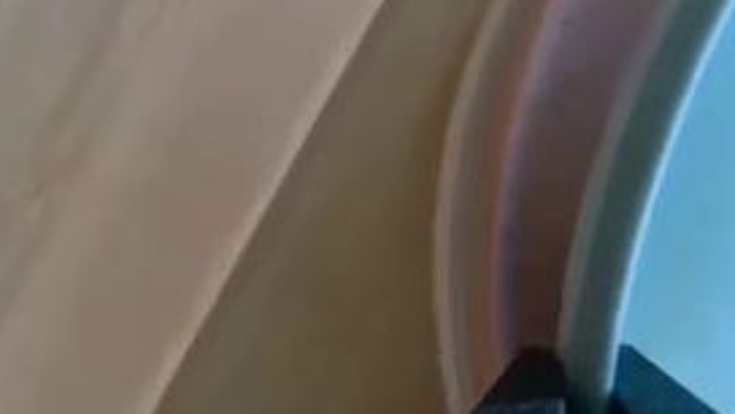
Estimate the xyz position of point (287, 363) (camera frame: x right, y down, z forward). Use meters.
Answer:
(-0.013, 0.026, 0.149)

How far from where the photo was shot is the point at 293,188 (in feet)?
0.493

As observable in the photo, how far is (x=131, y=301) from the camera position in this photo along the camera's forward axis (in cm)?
28.6

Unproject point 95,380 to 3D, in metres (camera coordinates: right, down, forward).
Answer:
(-0.083, 0.054, 0.285)

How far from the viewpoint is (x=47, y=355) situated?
0.281 m

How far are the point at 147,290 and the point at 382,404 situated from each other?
15.2cm

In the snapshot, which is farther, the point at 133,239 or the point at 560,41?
the point at 133,239

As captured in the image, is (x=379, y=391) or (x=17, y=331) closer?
(x=379, y=391)

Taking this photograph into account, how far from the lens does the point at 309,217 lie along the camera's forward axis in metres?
0.149

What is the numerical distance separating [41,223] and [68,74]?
0.045m

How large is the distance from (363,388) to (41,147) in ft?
0.539

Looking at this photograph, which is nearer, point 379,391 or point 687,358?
point 687,358

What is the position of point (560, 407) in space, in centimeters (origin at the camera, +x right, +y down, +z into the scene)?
(1.9, 1.9, 8.3)

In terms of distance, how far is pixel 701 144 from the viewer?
0.113 metres

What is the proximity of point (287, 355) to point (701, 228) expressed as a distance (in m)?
0.071

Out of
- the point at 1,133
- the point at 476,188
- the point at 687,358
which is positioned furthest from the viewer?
the point at 1,133

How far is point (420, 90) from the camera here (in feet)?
0.499

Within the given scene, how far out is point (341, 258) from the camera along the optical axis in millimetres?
150

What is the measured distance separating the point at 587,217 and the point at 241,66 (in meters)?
0.212

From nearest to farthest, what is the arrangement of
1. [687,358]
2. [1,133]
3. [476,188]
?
[687,358] < [476,188] < [1,133]

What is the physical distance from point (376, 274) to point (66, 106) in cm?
16.0

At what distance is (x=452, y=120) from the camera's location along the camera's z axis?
0.154 meters

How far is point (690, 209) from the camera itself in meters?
0.116
